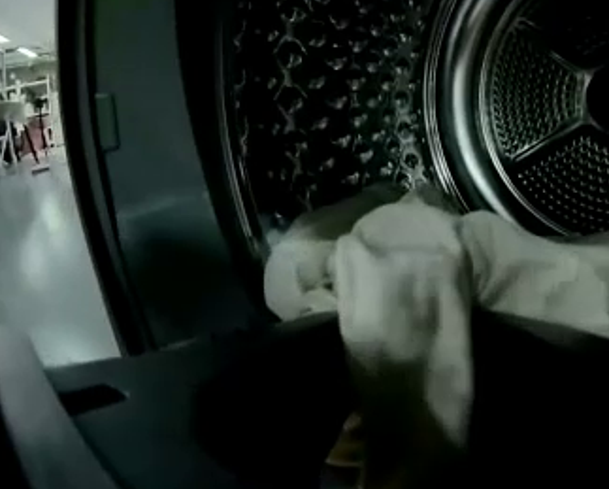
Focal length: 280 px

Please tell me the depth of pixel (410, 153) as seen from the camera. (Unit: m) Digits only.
0.395
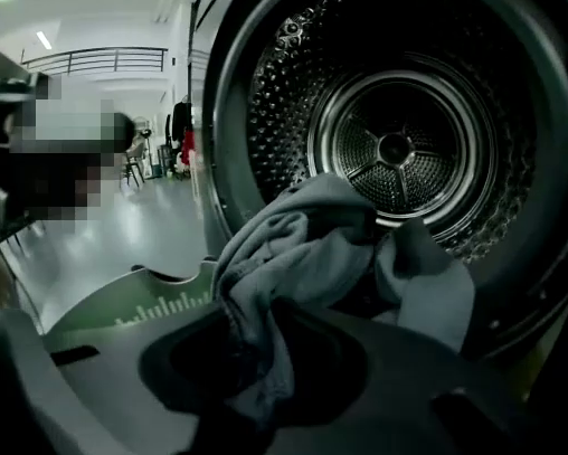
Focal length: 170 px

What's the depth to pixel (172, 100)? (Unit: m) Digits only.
2.845
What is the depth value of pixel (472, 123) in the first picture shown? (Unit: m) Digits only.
0.358
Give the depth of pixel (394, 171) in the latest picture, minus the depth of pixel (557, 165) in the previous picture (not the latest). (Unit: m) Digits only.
0.204
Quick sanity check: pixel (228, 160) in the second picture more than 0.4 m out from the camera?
No
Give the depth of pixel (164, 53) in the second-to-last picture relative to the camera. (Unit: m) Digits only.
0.145
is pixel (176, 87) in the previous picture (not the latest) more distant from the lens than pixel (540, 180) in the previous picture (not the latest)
No
